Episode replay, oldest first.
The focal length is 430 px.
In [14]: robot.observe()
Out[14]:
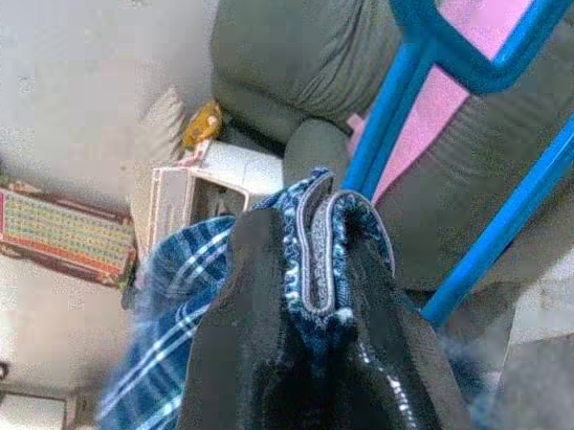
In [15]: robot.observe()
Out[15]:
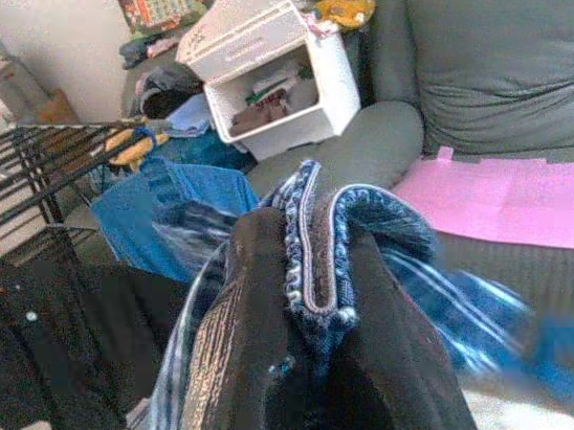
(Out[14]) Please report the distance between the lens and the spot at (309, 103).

Around 126.9 cm

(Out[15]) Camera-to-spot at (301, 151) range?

Around 113.3 cm

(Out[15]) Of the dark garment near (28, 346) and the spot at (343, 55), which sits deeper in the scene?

The spot at (343, 55)

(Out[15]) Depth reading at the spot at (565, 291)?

Around 76.6 cm

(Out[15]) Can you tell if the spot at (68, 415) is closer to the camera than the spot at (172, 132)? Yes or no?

Yes

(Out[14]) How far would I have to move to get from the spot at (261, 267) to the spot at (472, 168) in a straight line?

Around 82.3 cm

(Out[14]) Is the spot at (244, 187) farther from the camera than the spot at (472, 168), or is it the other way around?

The spot at (244, 187)

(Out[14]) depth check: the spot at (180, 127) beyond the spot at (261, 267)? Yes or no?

Yes

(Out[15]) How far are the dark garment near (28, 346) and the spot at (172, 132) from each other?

Around 71.6 cm

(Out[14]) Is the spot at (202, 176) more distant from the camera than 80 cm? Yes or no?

Yes

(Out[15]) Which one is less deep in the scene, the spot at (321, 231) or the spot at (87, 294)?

The spot at (321, 231)

